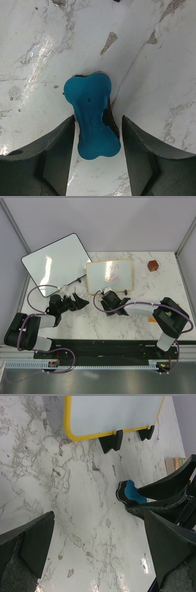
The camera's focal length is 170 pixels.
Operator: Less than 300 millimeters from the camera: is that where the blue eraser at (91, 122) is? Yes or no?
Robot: Yes.
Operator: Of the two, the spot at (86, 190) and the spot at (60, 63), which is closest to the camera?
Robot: The spot at (60, 63).
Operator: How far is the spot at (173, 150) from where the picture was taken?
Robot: 76 millimeters.
